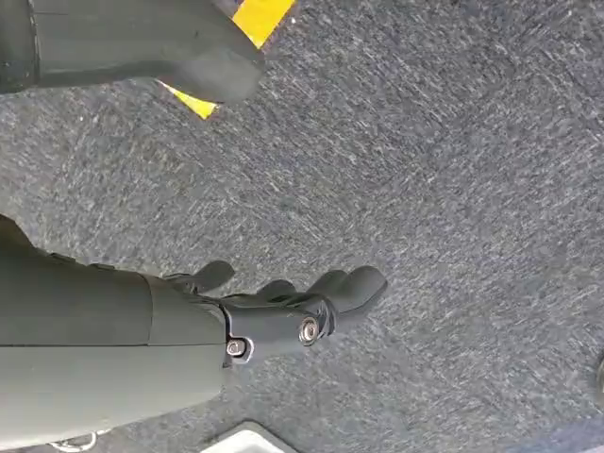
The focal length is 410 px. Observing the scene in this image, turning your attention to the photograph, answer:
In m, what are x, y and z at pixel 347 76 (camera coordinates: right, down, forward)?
(0.068, -0.225, 0.622)

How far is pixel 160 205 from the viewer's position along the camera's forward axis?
785 millimetres

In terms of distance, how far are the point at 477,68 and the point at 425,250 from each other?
0.31 m

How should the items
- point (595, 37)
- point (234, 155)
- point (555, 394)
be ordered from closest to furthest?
point (595, 37), point (234, 155), point (555, 394)

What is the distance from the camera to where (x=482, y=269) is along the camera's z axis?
0.75 meters

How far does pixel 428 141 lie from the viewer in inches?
25.73

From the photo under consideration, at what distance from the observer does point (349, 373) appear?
3.043 feet

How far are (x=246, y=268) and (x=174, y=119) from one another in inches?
12.65

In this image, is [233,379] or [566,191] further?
[233,379]

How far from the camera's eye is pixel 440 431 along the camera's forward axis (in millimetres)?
977

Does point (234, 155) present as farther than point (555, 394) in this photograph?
No

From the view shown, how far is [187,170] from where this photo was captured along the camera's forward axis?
2.421 feet

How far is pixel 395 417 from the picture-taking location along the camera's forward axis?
979 mm

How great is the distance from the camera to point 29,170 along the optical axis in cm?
78.9

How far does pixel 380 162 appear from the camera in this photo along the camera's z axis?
68.1 cm

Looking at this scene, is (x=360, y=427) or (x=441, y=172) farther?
(x=360, y=427)

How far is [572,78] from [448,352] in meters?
0.54

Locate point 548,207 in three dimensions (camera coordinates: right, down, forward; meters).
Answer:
(0.394, -0.031, 0.681)

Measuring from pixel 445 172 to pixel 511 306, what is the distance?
302mm

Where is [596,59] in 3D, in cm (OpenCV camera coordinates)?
(39.6, -22.5, 57.7)

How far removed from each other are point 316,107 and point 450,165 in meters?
0.23

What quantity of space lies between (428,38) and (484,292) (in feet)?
1.50

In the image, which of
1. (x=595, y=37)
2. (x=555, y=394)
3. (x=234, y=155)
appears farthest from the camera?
(x=555, y=394)
